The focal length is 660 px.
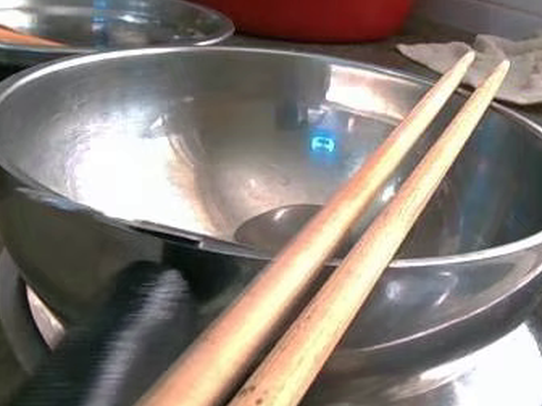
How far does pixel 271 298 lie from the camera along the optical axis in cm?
8.5

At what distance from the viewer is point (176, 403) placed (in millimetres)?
65

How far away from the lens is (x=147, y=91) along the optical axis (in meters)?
0.210

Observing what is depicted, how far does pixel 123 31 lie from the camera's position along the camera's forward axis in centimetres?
37.7

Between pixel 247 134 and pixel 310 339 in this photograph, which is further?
pixel 247 134

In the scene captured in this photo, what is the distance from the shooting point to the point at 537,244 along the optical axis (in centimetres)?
12.1

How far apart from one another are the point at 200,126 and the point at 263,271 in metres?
0.132

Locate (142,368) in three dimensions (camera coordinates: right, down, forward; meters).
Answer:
(-0.014, 0.018, 0.073)

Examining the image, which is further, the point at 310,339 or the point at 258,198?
the point at 258,198

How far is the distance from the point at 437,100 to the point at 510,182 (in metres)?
0.033

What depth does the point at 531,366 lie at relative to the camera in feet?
0.601

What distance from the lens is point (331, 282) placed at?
3.65 inches

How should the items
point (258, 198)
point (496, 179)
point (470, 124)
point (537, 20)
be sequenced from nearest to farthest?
point (470, 124)
point (496, 179)
point (258, 198)
point (537, 20)

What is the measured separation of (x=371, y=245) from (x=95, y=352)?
1.85 inches

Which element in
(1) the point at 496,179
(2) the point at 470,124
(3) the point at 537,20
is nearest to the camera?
(2) the point at 470,124

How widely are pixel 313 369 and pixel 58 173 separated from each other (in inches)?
4.87

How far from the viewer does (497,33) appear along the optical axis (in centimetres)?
65.4

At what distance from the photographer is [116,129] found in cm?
20.2

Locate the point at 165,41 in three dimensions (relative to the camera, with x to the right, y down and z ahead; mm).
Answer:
(-56, -87, 366)

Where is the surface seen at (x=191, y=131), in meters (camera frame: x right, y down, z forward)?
(-0.025, -0.023, 0.217)

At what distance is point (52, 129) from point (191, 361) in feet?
0.418

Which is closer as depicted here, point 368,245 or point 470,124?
point 368,245

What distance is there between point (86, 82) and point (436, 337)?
0.127 meters
